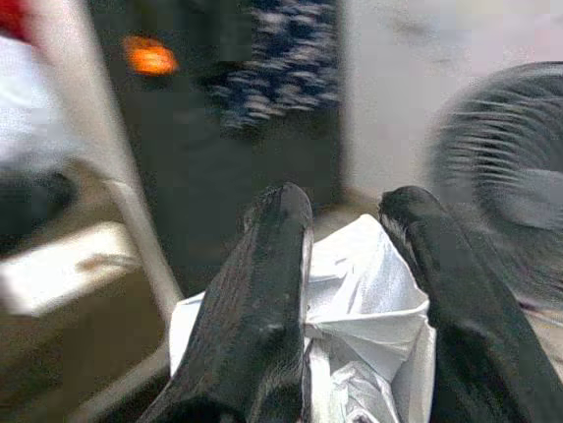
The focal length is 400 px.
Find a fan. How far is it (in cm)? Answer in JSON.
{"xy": [532, 156], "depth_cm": 41.4}
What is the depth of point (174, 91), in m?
0.942
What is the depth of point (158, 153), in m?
0.944
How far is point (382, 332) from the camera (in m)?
0.067
